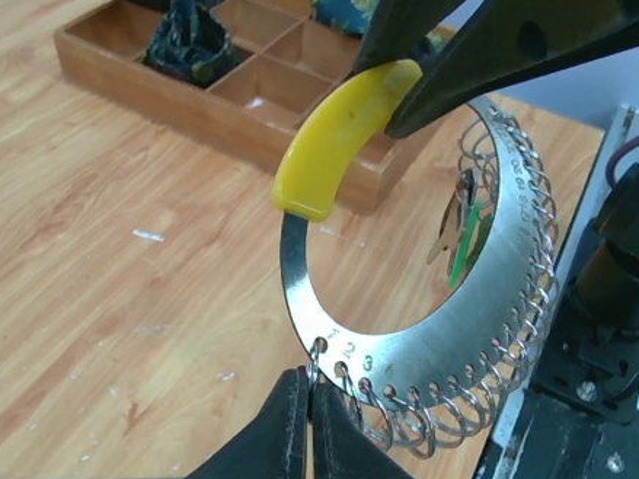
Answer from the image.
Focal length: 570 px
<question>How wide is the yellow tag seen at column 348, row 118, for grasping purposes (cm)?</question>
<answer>roughly 1.8 cm</answer>
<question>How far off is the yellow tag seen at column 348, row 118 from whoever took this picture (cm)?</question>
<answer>Roughly 16.8 cm.</answer>
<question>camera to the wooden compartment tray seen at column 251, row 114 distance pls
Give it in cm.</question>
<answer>It's roughly 47.8 cm from the lens.</answer>
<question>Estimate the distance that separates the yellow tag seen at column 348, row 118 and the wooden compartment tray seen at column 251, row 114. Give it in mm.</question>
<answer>About 336 mm.</answer>
